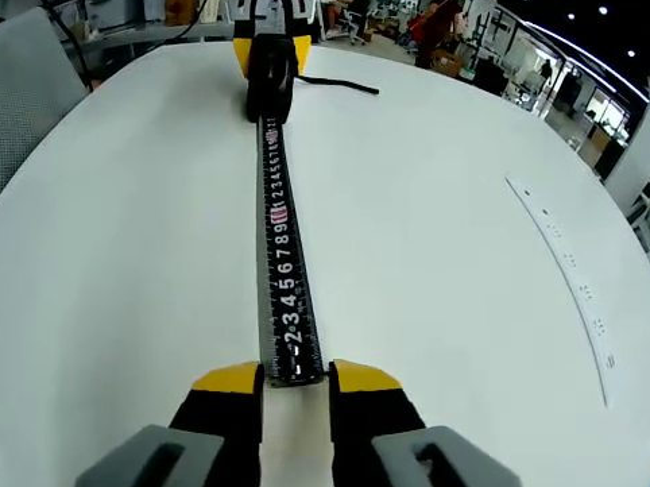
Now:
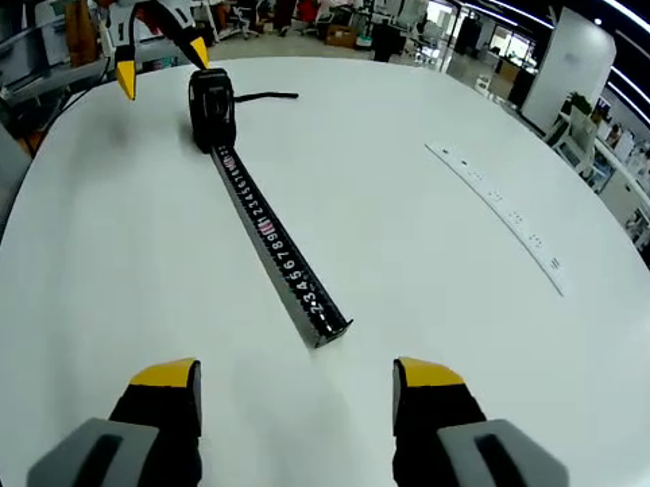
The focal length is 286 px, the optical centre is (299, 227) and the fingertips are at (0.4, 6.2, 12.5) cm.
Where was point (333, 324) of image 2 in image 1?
[305, 366]
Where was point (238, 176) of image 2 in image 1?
[274, 151]
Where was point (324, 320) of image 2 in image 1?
[296, 356]
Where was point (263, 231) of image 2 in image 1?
[273, 218]
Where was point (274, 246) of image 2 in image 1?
[277, 239]
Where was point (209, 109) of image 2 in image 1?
[264, 74]
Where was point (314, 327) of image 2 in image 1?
[277, 362]
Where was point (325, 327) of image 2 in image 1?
[293, 366]
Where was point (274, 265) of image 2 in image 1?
[266, 263]
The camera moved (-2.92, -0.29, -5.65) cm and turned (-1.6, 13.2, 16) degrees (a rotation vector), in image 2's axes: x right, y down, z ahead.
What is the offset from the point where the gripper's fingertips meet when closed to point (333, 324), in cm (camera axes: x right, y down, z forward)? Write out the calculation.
Same point in image 1: (305, 366)
Lens distortion: small
Without the rotation = (305, 366) rotated by (1.6, -13.2, -16) degrees = (277, 359)
Shift in x = 277 - 333 = -56 px
Pixels from centre = 277 - 299 = -22 px
Depth = (focal length * move right - pixels from centre * move ahead) / shift = (286 * (-2.92) - (-22) * (-5.65)) / (-56) = (-835.12 - 124.3) / (-56) = -959.42 / (-56) = 17.1 cm
Right of the camera ~ 2.1 cm
Down from the camera ~ 6.0 cm
Offset = (right, down, depth) - fingertips = (2.1, 6.0, 17.1) - (0.4, 6.2, 12.5) = (1.7, -0.2, 4.6) cm
If I closed now, would that point be between the fingertips? no
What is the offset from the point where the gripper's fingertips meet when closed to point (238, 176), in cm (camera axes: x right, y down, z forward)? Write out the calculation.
Same point in image 1: (274, 151)
Lens distortion: small
Without the rotation = (274, 151) rotated by (1.6, -13.2, -16) degrees = (182, 158)
Shift in x = 182 - 238 = -56 px
Pixels from centre = 182 - 299 = -117 px
Depth = (focal length * move right - pixels from centre * move ahead) / shift = (286 * (-2.92) - (-117) * (-5.65)) / (-56) = (-835.12 - 661.05) / (-56) = -1496.17 / (-56) = 26.7 cm
Right of the camera ~ -5.9 cm
Down from the camera ~ -5.0 cm
Offset = (right, down, depth) - fingertips = (-5.9, -5.0, 26.7) - (0.4, 6.2, 12.5) = (-6.3, -11.2, 14.2) cm
If I closed now, would that point be between the fingertips? no
